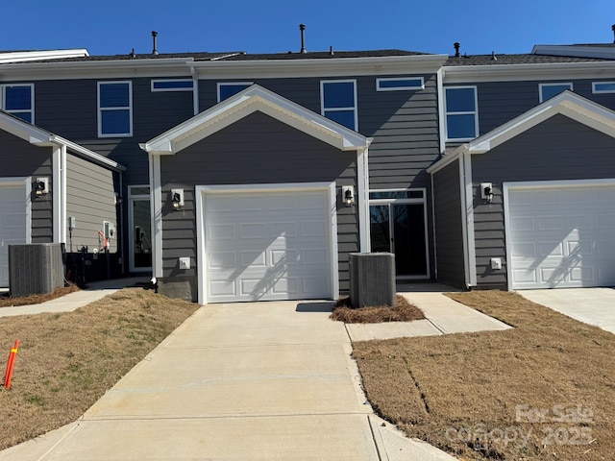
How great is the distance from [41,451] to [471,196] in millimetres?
8564

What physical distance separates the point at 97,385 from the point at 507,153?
8.86 meters

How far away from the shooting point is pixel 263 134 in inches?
346

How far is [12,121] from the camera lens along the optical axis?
8.83 m

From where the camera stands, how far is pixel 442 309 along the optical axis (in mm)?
7336

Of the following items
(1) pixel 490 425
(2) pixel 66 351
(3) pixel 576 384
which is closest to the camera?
(1) pixel 490 425

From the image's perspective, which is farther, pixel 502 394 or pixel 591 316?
pixel 591 316

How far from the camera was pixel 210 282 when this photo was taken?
871cm

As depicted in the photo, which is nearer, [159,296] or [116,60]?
[159,296]

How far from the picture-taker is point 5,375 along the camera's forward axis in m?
4.18

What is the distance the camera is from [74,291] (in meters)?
8.59

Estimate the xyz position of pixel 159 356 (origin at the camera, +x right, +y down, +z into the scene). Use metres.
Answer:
(-1.84, 1.58, 5.26)

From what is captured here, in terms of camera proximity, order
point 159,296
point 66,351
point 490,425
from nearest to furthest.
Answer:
point 490,425 < point 66,351 < point 159,296

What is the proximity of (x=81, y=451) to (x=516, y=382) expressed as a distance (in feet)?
12.3

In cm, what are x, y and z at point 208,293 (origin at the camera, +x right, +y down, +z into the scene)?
(-205, 130, 866)

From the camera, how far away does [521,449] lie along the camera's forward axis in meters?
2.92

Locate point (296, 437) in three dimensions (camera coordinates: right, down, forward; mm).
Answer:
(-85, 1595, 3242)

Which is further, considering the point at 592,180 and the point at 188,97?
the point at 188,97

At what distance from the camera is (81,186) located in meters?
9.88

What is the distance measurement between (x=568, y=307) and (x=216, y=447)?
263 inches

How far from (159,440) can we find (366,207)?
6.20 m

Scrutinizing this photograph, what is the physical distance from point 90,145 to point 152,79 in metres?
2.63

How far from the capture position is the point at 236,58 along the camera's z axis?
13.0 m
